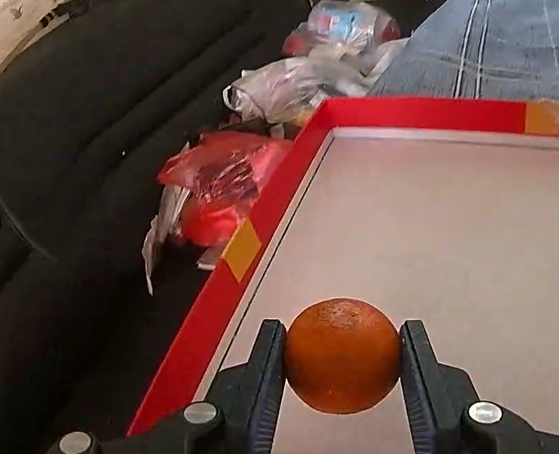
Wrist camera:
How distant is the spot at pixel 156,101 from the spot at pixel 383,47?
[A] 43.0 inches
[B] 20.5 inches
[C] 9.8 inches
[B] 20.5 inches
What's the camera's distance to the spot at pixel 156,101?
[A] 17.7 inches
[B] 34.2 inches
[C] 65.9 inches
[B] 34.2 inches
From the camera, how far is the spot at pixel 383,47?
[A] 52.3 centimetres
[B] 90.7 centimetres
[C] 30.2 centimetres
[B] 90.7 centimetres
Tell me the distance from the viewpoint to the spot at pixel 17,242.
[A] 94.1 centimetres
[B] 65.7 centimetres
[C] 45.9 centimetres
[B] 65.7 centimetres
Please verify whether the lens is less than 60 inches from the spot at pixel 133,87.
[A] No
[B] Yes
[B] Yes
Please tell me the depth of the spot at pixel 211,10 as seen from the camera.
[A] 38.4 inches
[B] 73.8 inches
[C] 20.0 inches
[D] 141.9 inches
[A] 38.4 inches
